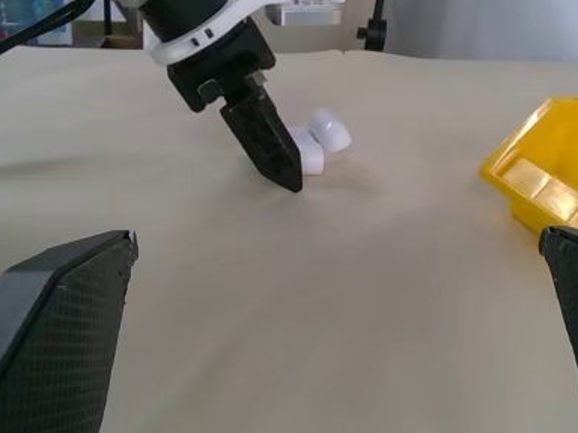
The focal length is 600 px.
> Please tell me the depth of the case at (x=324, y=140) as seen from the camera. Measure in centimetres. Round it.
43 centimetres
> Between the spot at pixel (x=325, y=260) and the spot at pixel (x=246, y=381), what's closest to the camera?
the spot at pixel (x=246, y=381)
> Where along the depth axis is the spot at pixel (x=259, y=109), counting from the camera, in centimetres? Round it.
37 centimetres
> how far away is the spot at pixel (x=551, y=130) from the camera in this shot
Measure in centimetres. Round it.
38 centimetres
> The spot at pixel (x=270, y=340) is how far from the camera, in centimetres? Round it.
27 centimetres
